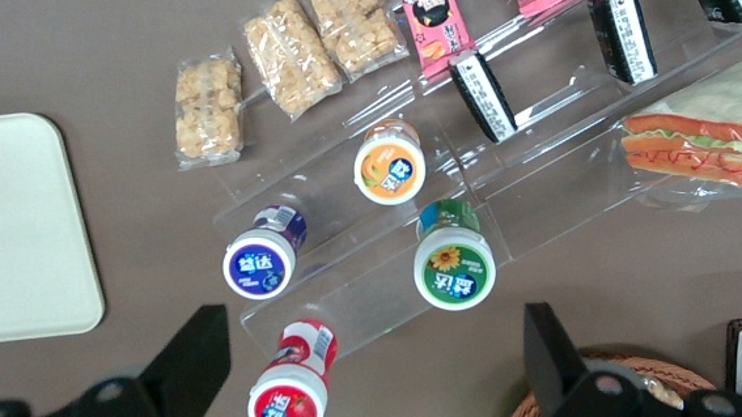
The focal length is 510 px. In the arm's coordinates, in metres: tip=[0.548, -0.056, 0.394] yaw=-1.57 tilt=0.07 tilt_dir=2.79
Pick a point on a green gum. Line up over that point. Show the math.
Green gum: at (456, 267)
Where the gripper would land: (408, 147)
Error right in the image ≈ 0.032 m
Error up in the image ≈ -0.069 m
Image right, in the arm's axes = (cos(yaw), sin(yaw)) = (cos(-1.57), sin(-1.57)) = (0.001, -1.000)
Image up, in the arm's axes = (-sin(yaw), cos(yaw)) = (1.000, 0.001)
Move = error right · image right + error up · image up = 0.032 · (0.001, -1.000) + (-0.069) · (1.000, 0.001) = (-0.069, -0.032) m
Target = tip + move = (0.548, -0.056) + (-0.069, -0.032) = (0.479, -0.088) m
Distance to move = √((-0.069)² + (-0.032)²) = 0.076 m
Lined up before moving (within 0.02 m)? 0.076 ≥ 0.02, so no
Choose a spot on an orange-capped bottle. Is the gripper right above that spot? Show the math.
Orange-capped bottle: at (390, 169)
Where the gripper would land: (408, 147)
Error right in the image ≈ -0.014 m
Error up in the image ≈ -0.017 m
Image right, in the arm's axes = (cos(yaw), sin(yaw)) = (cos(-1.57), sin(-1.57)) = (0.001, -1.000)
Image up, in the arm's axes = (-sin(yaw), cos(yaw)) = (1.000, 0.001)
Move = error right · image right + error up · image up = -0.014 · (0.001, -1.000) + (-0.017) · (1.000, 0.001) = (-0.017, 0.014) m
Target = tip + move = (0.548, -0.056) + (-0.017, 0.014) = (0.531, -0.042) m
Distance to move = √((-0.017)² + 0.014²) = 0.022 m
Lined up (within 0.02 m)? 0.022 ≥ 0.02, so no
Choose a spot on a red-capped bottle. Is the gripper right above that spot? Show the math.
Red-capped bottle: at (291, 396)
Where the gripper would land: (408, 147)
Error right in the image ≈ -0.085 m
Error up in the image ≈ -0.167 m
Image right, in the arm's axes = (cos(yaw), sin(yaw)) = (cos(-1.57), sin(-1.57)) = (0.001, -1.000)
Image up, in the arm's axes = (-sin(yaw), cos(yaw)) = (1.000, 0.001)
Move = error right · image right + error up · image up = -0.085 · (0.001, -1.000) + (-0.167) · (1.000, 0.001) = (-0.167, 0.085) m
Target = tip + move = (0.548, -0.056) + (-0.167, 0.085) = (0.381, 0.029) m
Distance to move = √((-0.167)² + 0.085²) = 0.187 m
Lined up (within 0.02 m)? 0.187 ≥ 0.02, so no
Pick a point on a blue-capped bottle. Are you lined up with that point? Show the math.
Blue-capped bottle: at (261, 262)
Where the gripper would land: (408, 147)
Error right in the image ≈ -0.120 m
Error up in the image ≈ -0.092 m
Image right, in the arm's axes = (cos(yaw), sin(yaw)) = (cos(-1.57), sin(-1.57)) = (0.001, -1.000)
Image up, in the arm's axes = (-sin(yaw), cos(yaw)) = (1.000, 0.001)
Move = error right · image right + error up · image up = -0.120 · (0.001, -1.000) + (-0.092) · (1.000, 0.001) = (-0.092, 0.120) m
Target = tip + move = (0.548, -0.056) + (-0.092, 0.120) = (0.456, 0.064) m
Distance to move = √((-0.092)² + 0.120²) = 0.151 m
Lined up (within 0.02 m)? 0.151 ≥ 0.02, so no
